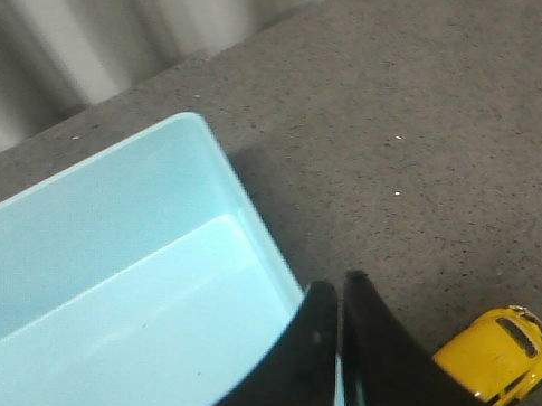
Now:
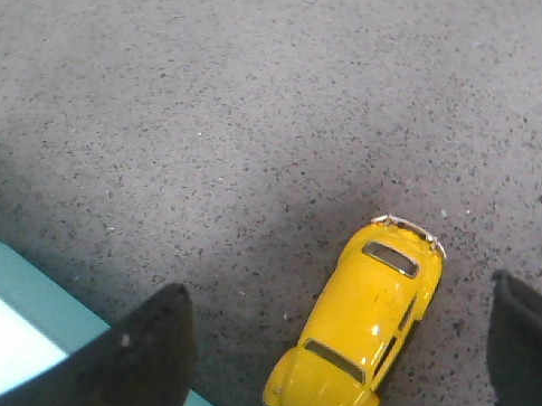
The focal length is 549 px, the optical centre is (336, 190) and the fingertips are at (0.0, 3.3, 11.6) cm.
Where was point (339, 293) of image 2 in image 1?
[467, 341]
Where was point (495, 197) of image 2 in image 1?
out of view
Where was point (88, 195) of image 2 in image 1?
[303, 205]
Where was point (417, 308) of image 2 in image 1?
[523, 385]
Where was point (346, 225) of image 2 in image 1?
[485, 303]
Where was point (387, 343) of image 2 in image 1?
[492, 395]
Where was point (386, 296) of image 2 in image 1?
[504, 360]
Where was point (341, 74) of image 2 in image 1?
[521, 191]
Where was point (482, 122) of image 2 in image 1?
out of view
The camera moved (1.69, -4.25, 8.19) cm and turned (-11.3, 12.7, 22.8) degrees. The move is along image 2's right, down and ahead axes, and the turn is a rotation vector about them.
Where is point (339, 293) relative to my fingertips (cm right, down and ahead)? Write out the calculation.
Same point in image 1: (467, 341)
Lens distortion: small
With the camera's turn undone = (467, 341) rotated by (11.3, -12.7, -22.8) degrees = (368, 193)
Parallax in y = 193 − 293 = -100 px
Pixels from centre = 193 − 190 = 3 px
Depth = (focal length × move down − pixels from centre × move ahead) / parallax = (549 × (-4.25) − 3 × 8.19) / (-100) = (-2333.25 − 24.57) / (-100) = -2357.82 / (-100) = 23.6 cm
Right of the camera = (x − centre x) × depth / focal length = (339 − 336) × 23.6 / 549 = 0.1 cm
Down from the camera = (y − centre y) × depth / focal length = (293 − 190) × 23.6 / 549 = 4.4 cm
From the fingertips = (right, down, depth) − fingertips = (0.1, 4.4, 23.6) − (0.0, 3.3, 11.6) = (0.1, 1.1, 12.0) cm
Is that point where the fingertips would close? no
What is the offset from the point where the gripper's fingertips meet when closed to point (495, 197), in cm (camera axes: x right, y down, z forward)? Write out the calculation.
Same point in image 1: out of view, so can't triangulate
Estimated depth ≈ 28.0 cm
Right of the camera = (x − centre x) × depth / focal length = (495 − 336) × 28.0 / 549 = 8.1 cm
Down from the camera = (y − centre y) × depth / focal length = (197 − 190) × 28.0 / 549 = 0.4 cm
From the fingertips = (right, down, depth) − fingertips = (8.1, 0.4, 28.0) − (0.0, 3.3, 11.6) = (8.1, -2.9, 16.4) cm
Is that point where the fingertips would close? no
